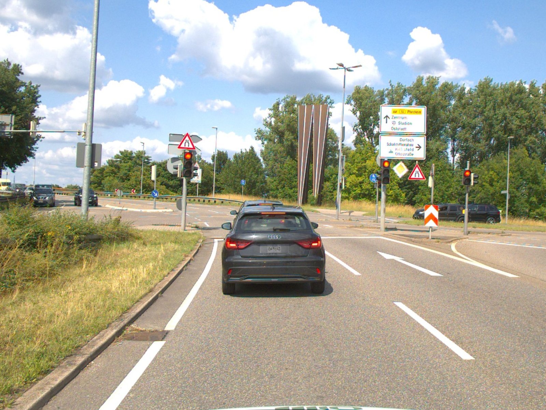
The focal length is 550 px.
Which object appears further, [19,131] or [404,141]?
[19,131]

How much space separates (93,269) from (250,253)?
321 centimetres

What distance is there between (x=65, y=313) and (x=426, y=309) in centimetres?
488

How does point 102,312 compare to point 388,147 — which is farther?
point 388,147

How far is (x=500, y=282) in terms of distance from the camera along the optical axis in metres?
10.7

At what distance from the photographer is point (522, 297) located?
29.6 feet

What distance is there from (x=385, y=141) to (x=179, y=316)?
2079 centimetres

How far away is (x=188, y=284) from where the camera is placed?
1019 cm

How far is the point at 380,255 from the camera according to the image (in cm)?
1514

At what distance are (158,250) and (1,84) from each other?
125 feet

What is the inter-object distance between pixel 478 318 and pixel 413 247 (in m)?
10.5

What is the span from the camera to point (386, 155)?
86.9ft

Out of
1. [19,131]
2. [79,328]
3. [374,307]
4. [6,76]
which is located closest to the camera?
[79,328]

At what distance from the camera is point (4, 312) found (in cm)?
634

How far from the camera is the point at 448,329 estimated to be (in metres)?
6.65

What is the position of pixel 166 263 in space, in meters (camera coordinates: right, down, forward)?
(-2.26, 1.17, 11.75)

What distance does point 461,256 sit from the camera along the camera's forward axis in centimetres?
1527

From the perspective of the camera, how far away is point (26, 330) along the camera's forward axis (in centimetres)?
569

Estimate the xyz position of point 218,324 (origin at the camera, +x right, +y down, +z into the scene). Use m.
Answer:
(-0.84, 1.75, 8.54)

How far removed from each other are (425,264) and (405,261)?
83 cm

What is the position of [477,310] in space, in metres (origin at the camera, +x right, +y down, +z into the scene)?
(2.95, 1.45, 7.87)

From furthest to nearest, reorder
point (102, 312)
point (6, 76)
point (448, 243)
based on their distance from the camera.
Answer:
point (6, 76), point (448, 243), point (102, 312)
